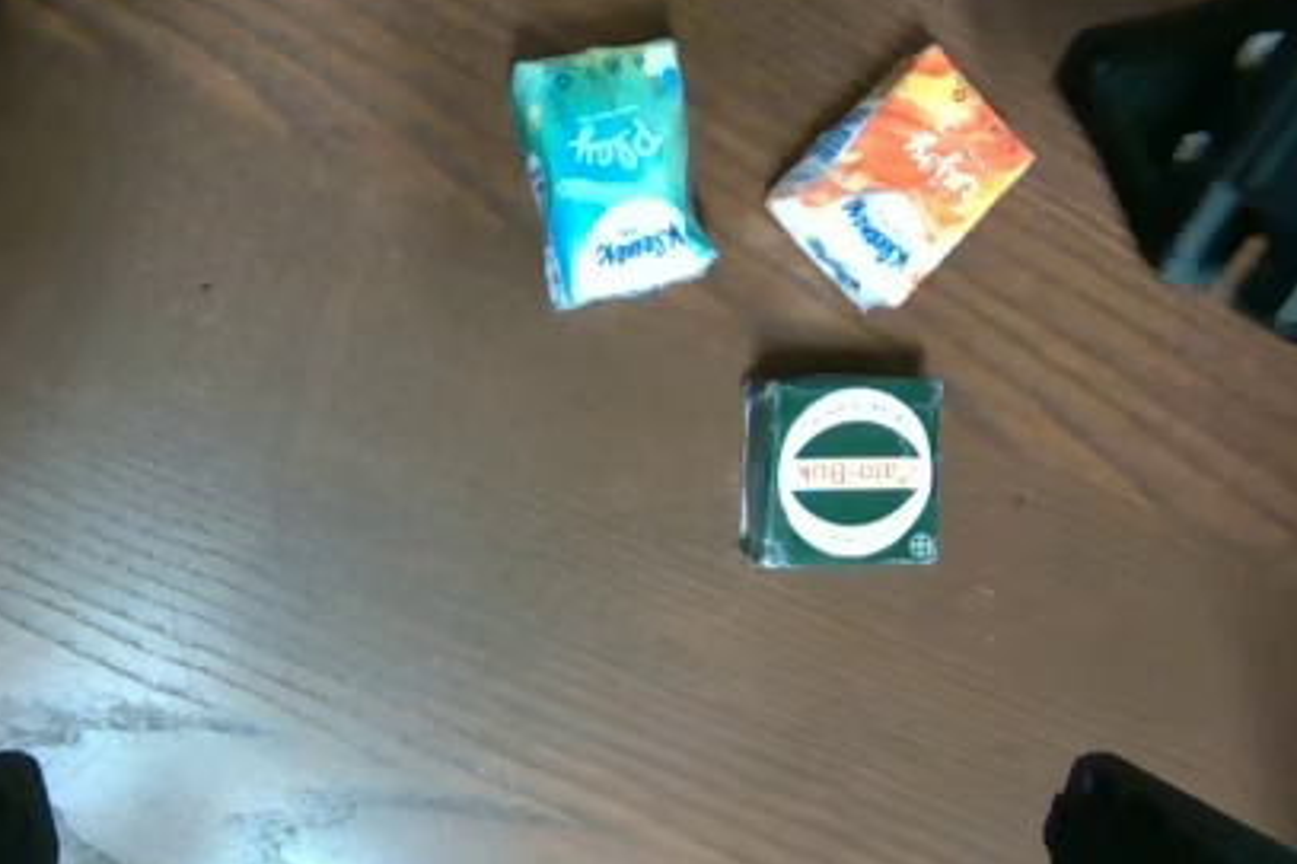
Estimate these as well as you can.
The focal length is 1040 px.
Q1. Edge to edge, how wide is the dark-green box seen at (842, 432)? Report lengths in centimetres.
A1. 6.6 cm

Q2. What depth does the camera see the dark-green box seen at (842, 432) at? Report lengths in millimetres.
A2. 341 mm

